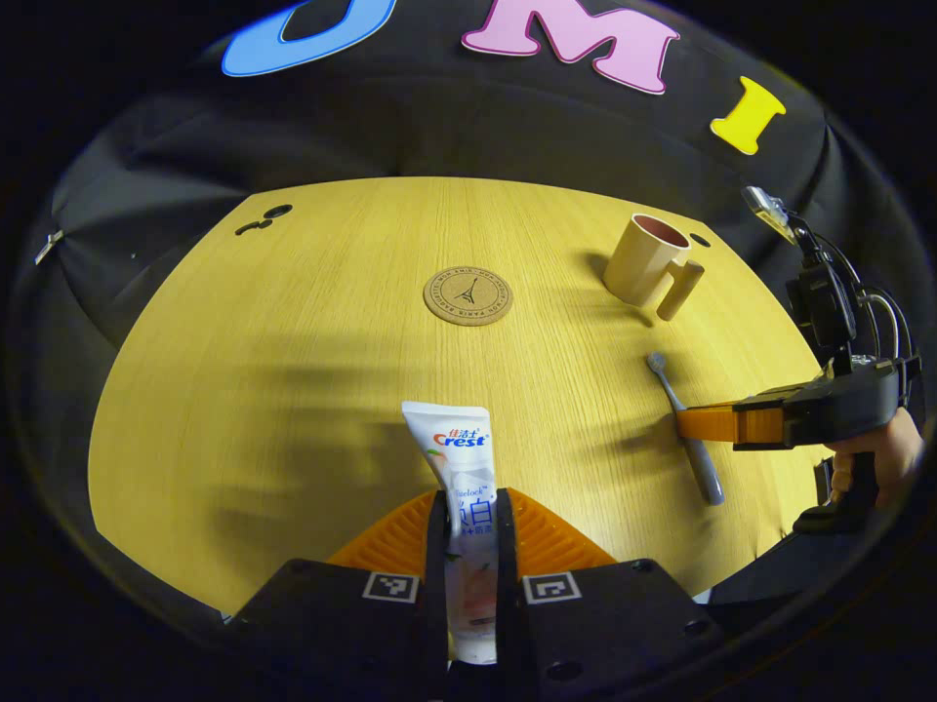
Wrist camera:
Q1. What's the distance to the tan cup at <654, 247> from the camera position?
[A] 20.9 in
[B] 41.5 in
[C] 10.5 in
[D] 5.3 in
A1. [C] 10.5 in

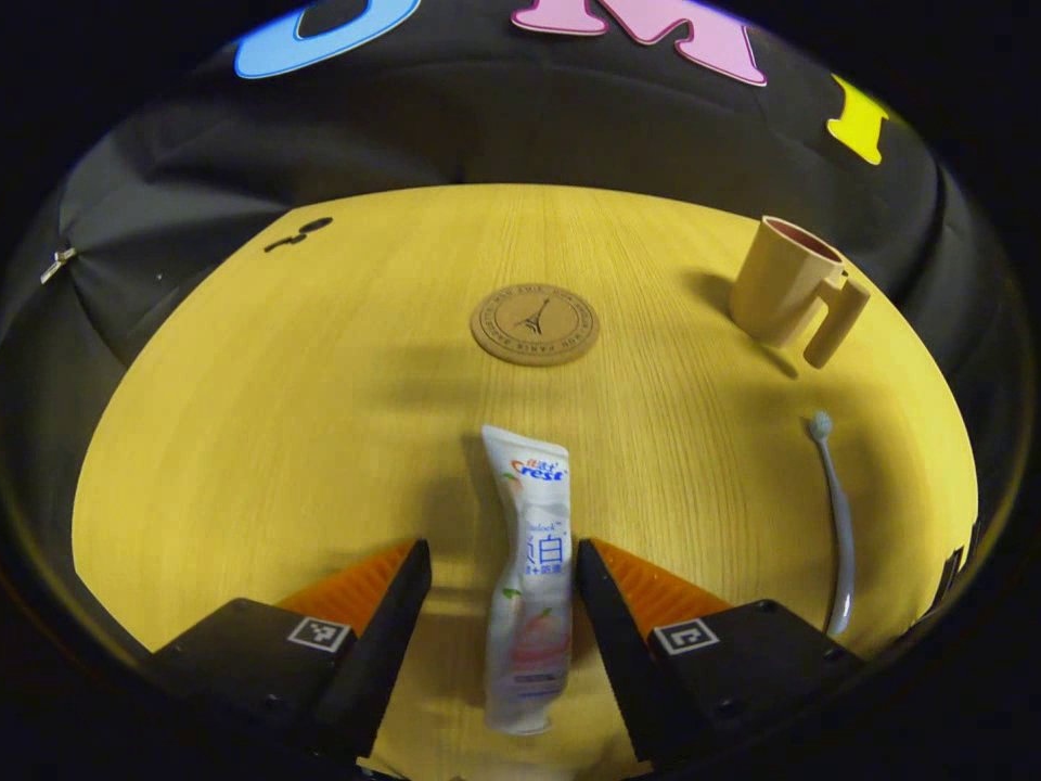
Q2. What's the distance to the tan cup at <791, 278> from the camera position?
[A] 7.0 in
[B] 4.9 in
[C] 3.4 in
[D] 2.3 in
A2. [A] 7.0 in

